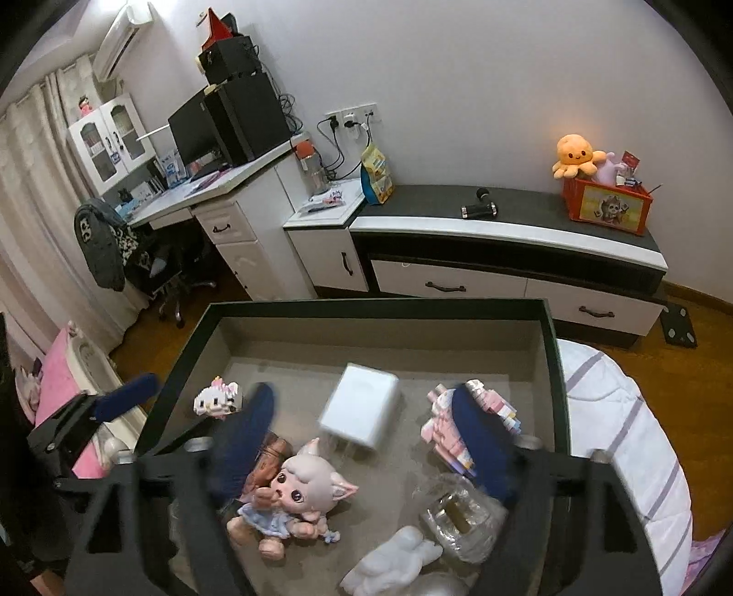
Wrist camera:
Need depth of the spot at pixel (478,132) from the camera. Roughly 84.3 cm
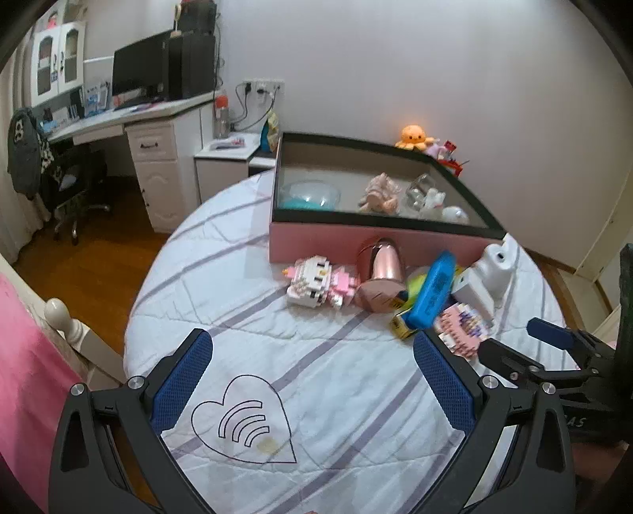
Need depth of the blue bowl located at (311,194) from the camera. Roughly 29.7 cm
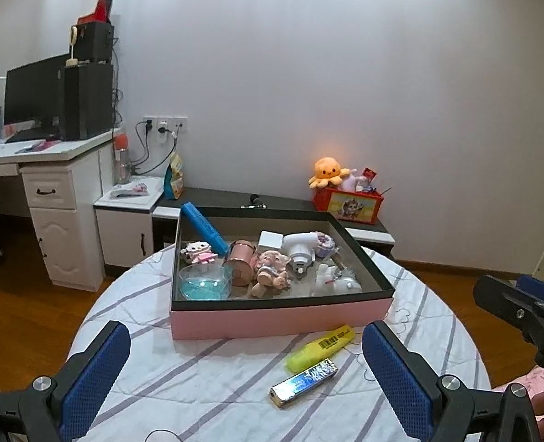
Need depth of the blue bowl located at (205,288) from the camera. Roughly 35.6 cm
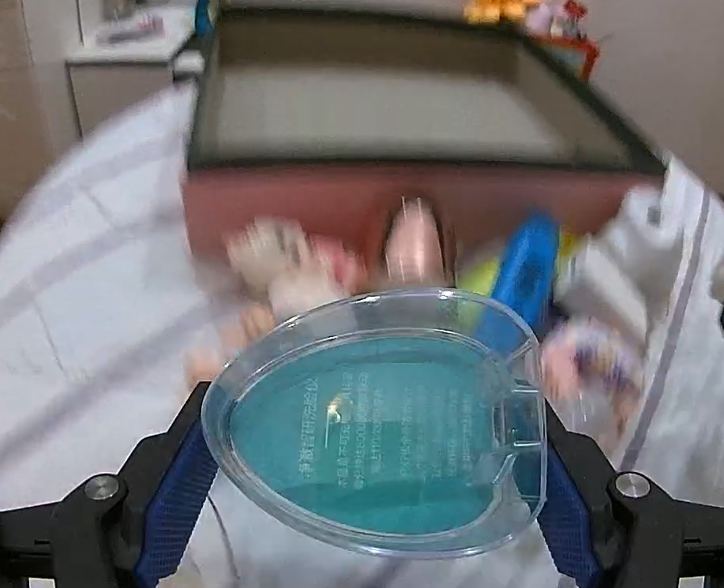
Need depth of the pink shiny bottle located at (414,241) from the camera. Roughly 20.7 cm
